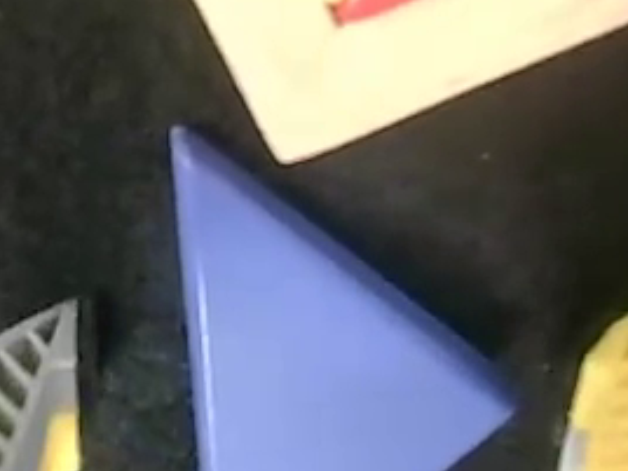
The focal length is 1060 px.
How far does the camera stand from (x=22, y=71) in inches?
3.86

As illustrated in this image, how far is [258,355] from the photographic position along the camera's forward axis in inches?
4.43

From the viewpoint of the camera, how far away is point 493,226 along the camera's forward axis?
0.381 ft

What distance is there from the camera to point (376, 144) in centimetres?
10.8

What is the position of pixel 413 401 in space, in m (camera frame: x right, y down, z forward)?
(0.010, 0.018, 0.119)

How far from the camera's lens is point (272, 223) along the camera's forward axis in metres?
0.10

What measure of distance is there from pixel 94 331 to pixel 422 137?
41 millimetres

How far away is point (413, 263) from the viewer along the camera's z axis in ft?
0.39

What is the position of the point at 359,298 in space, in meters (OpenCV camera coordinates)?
(0.005, 0.006, 0.111)

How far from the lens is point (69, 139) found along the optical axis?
0.337ft

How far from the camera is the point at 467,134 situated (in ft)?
0.36

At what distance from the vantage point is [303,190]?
0.361 feet

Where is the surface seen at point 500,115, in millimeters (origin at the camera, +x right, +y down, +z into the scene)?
(18, -12, 109)

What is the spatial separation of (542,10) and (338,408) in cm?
4.7

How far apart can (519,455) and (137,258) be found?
2.14 inches

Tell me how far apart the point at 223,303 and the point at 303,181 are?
0.049ft
